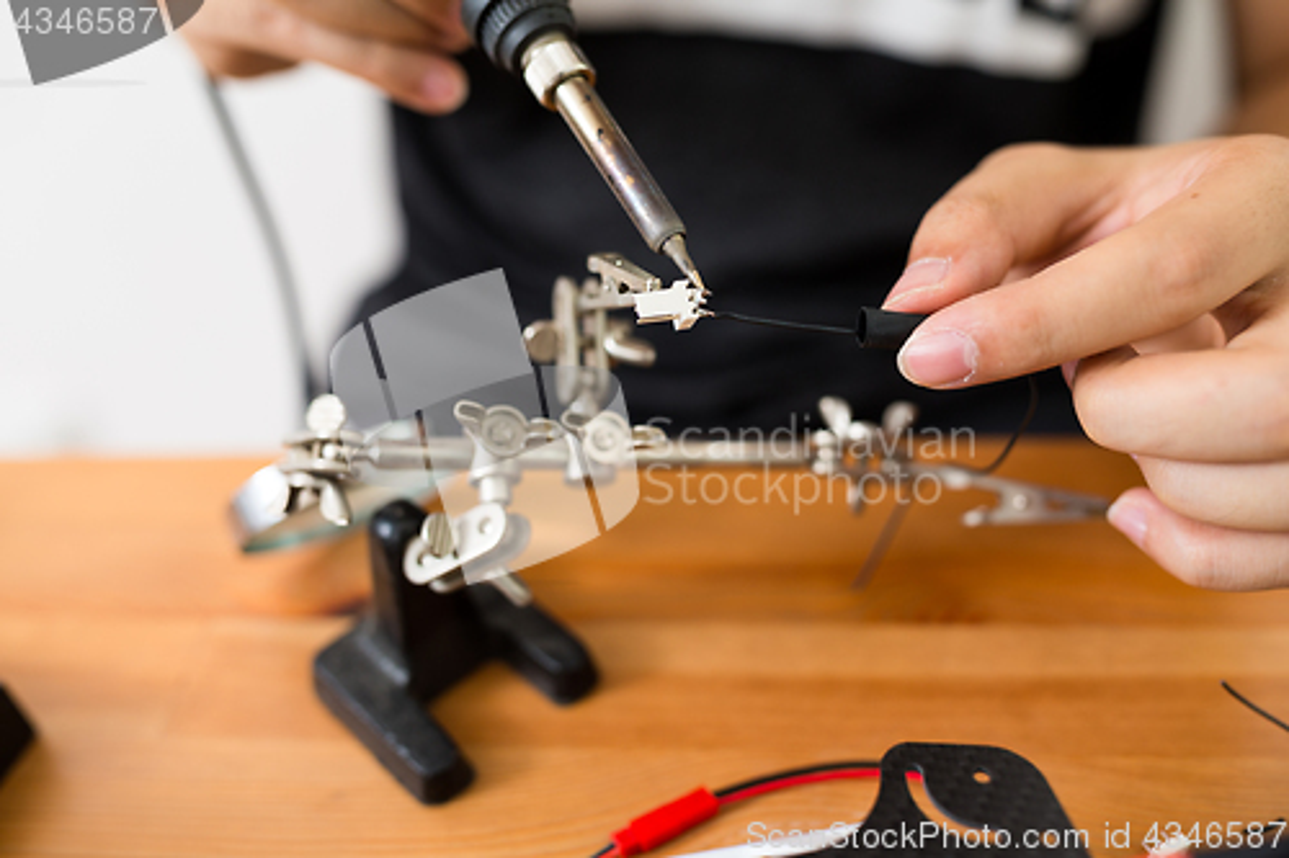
Q: Tell me how far it is between the silver metal rod at 558,454 and the metal shaft of soldering iron at 625,171.
A: 71 mm
Q: How wide is the silver metal rod at 558,454, for grasping purposes?
A: 5 mm
Q: For a two-finger grasp, how wide is the metal shaft of soldering iron at 625,171?
A: 8 mm
